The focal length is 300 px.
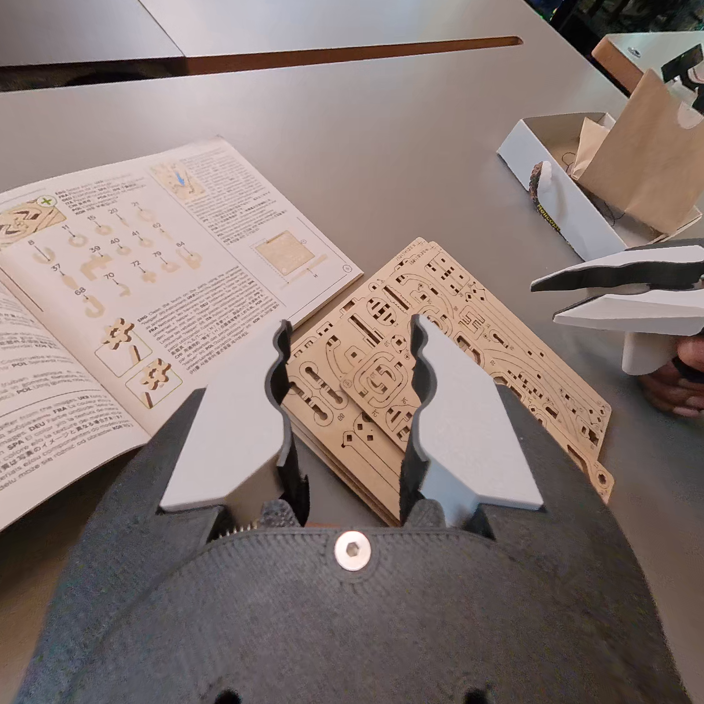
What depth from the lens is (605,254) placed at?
27.3cm

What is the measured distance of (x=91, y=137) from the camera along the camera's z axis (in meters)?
0.179

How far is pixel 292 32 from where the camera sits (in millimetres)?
285

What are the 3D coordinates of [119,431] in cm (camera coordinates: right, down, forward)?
(-9.4, 3.2, 12.0)

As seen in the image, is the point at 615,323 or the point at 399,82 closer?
the point at 615,323

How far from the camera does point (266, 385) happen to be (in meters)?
0.092

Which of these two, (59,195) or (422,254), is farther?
(422,254)

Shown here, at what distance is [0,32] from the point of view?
0.187 meters

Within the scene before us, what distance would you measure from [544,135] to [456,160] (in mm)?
129

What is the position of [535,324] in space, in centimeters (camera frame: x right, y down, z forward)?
(14.7, -2.2, 23.7)

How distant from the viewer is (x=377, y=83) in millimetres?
298

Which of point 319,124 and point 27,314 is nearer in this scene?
point 27,314

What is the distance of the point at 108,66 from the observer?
20.7cm

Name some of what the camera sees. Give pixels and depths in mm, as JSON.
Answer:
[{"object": "open instruction booklet", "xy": [133, 285], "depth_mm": 149}, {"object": "white cardboard box", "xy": [564, 183], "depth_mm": 274}]

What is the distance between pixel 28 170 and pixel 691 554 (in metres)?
0.469

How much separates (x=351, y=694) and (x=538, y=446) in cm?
6.2

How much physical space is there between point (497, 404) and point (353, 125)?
11.09 inches

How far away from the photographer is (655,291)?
0.166 m
